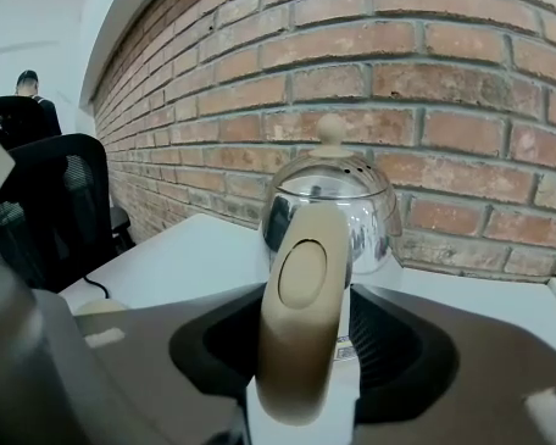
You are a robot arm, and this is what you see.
Depth-wise, the beige handle at (301, 305) or the spot at (255, 82): which comes first? Reply in plain English.
Between the beige handle at (301, 305) and the spot at (255, 82), the lens is nearest to the beige handle at (301, 305).
Find the distance between the spot at (212, 55) and the camera. Reply in plain English.
The depth of the spot at (212, 55) is 28.9 centimetres.
Estimate the camera's range to the spot at (156, 133). Reply in plain English.
The picture puts the spot at (156, 133) at a depth of 53.0 centimetres.
camera to the spot at (284, 88) longer than camera to the spot at (455, 74)? (yes/no)
Yes.
I need to know: is the spot at (409, 233) over 47 centimetres from the camera? (yes/no)
No.
Find the distance between the spot at (472, 289) and the camera. Reply in plain English.
Looking through the camera, the spot at (472, 289) is about 17.9 centimetres away.
